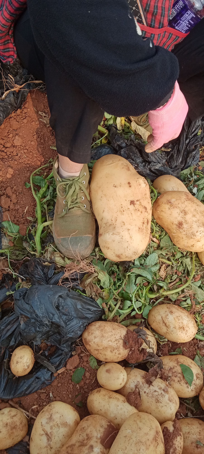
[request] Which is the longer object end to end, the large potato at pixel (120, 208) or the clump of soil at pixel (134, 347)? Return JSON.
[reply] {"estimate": "large potato"}
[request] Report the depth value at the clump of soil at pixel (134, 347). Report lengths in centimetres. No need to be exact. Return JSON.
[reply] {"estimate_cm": 75}
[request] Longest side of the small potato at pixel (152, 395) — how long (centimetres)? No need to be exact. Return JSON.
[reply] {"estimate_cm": 14}
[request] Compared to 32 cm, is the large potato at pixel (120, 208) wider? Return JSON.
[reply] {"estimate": false}
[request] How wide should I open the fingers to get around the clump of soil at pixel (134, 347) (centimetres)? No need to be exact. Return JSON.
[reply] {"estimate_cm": 4}
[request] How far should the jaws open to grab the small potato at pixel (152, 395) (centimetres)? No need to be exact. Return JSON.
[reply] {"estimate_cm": 8}
